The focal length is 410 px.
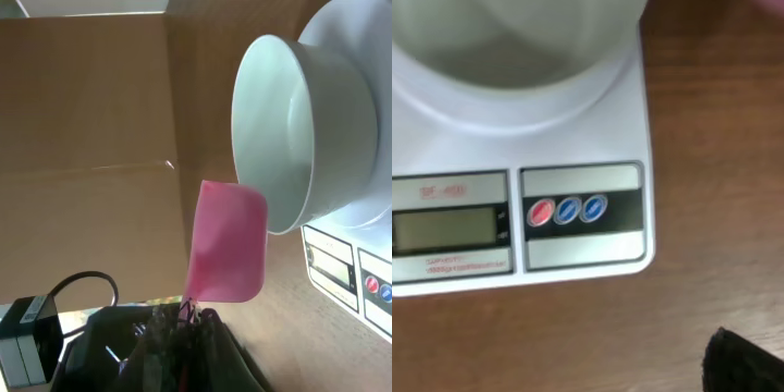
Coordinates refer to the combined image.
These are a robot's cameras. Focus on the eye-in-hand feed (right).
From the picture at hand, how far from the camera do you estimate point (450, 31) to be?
190 millimetres

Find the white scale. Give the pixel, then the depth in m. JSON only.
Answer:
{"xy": [510, 217], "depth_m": 0.212}

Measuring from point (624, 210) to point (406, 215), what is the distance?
0.117 meters

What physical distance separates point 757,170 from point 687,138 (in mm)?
51

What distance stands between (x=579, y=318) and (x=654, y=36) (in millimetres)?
179

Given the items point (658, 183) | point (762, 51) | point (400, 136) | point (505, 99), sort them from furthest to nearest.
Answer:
point (762, 51), point (658, 183), point (400, 136), point (505, 99)

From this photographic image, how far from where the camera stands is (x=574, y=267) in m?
0.222

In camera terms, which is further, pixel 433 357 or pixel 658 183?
pixel 658 183

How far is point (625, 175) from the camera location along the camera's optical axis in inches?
8.97

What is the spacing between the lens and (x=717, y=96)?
10.64 inches

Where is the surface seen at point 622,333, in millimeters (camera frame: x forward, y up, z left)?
(242, -81, -20)

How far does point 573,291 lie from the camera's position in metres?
0.236

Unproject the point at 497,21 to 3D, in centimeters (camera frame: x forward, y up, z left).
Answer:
(19.6, 8.6, 4.5)

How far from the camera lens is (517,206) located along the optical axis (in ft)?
0.697

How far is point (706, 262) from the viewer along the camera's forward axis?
0.849ft

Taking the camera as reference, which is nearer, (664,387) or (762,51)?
(664,387)

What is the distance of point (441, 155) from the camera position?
0.201m

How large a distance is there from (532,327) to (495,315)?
0.074ft
